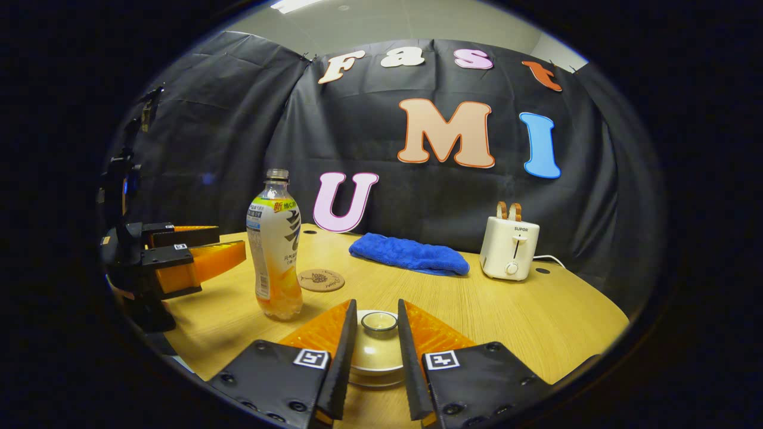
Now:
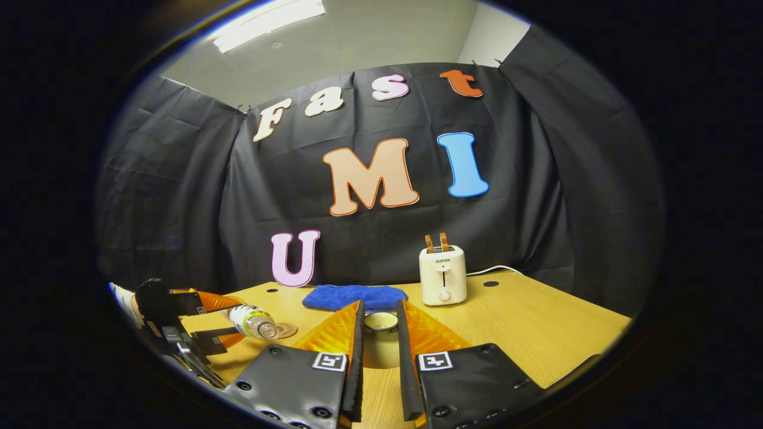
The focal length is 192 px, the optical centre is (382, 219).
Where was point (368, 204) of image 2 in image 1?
[441, 156]
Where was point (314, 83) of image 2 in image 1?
[390, 41]
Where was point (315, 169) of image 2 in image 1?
[387, 113]
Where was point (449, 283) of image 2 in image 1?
[519, 255]
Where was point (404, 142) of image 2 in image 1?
[487, 108]
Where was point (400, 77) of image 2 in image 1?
[483, 53]
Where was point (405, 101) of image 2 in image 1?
[489, 74]
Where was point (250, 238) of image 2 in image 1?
[296, 173]
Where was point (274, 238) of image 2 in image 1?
[324, 177]
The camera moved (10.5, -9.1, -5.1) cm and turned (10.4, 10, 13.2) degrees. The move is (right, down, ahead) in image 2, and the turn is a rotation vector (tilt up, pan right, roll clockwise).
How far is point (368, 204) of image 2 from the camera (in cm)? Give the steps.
Same point in image 1: (441, 156)
Lens distortion: too large to triangulate
Estimated depth ≈ 76.3 cm
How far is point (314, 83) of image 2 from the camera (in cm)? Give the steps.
Same point in image 1: (390, 41)
Lens distortion: too large to triangulate
Estimated depth ≈ 93.7 cm
